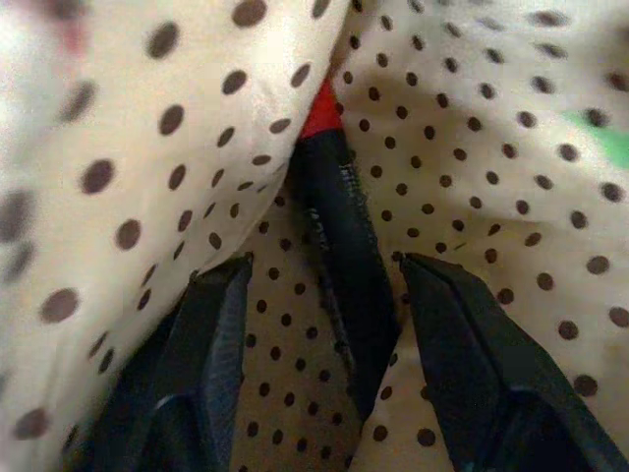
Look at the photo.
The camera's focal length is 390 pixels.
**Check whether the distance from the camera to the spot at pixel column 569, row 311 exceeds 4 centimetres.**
yes

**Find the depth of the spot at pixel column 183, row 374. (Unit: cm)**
Its depth is about 6.1 centimetres.

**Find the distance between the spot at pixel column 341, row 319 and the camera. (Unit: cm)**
11.5 centimetres, roughly.

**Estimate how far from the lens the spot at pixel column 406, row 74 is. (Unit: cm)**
That's 11.0 centimetres.

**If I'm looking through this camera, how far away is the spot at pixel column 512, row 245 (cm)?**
9.8 centimetres, roughly.

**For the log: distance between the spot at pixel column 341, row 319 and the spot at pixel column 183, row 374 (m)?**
About 0.061 metres apart.

